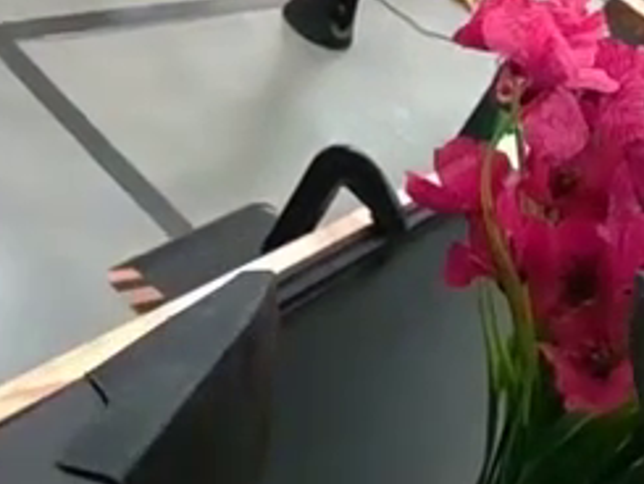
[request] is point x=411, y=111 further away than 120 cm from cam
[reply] yes
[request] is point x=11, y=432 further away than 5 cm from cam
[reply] yes
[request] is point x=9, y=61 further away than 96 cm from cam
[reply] yes
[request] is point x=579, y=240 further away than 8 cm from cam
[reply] yes
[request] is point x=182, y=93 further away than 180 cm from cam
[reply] yes
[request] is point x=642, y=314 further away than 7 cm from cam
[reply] yes
